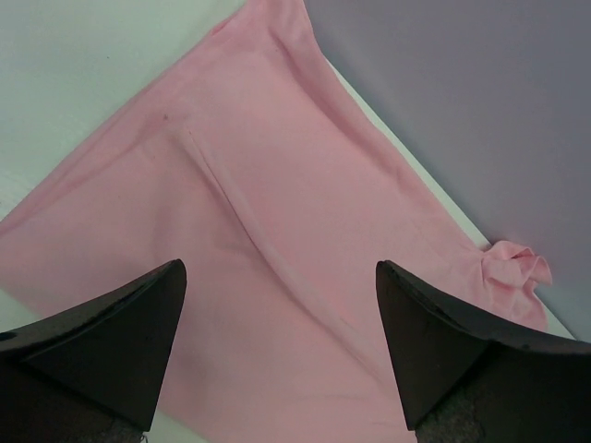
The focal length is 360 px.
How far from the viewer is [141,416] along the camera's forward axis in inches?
4.20

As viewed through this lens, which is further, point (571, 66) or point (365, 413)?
point (365, 413)

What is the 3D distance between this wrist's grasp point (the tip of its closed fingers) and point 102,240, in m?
0.13

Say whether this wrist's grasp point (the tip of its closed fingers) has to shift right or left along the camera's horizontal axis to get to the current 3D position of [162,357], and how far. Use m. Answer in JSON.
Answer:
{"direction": "left", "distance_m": 0.040}

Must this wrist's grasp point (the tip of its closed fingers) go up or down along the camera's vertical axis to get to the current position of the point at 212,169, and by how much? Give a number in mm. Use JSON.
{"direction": "up", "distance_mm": 58}

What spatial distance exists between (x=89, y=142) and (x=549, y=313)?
62.2 cm

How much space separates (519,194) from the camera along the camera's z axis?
38.1 centimetres

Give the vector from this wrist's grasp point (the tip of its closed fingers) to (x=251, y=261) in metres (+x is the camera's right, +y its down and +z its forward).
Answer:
(-0.026, 0.010, 0.123)

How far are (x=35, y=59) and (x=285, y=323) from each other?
237mm

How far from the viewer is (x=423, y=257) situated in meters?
0.38

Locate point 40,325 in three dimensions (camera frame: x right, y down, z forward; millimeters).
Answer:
(-58, 23, 83)

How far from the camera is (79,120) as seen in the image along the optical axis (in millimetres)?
219

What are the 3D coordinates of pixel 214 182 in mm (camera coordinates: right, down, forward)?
(-57, -31, 263)

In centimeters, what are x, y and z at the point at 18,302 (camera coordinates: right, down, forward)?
(-14.8, 4.1, 19.3)

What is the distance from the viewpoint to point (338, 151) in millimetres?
332

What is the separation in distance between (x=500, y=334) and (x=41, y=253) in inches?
8.80

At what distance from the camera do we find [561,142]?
0.31 metres

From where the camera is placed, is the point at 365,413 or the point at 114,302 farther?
the point at 365,413

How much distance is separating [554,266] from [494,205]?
13.4 centimetres

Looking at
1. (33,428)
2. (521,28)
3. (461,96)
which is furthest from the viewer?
(461,96)

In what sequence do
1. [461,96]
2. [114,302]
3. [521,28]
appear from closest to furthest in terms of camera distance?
[114,302]
[521,28]
[461,96]

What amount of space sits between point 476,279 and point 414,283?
0.37m

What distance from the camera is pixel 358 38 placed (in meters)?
0.31

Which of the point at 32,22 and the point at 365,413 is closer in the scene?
the point at 32,22

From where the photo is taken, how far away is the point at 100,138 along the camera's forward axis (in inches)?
8.80

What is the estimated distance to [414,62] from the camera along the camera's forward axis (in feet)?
1.02
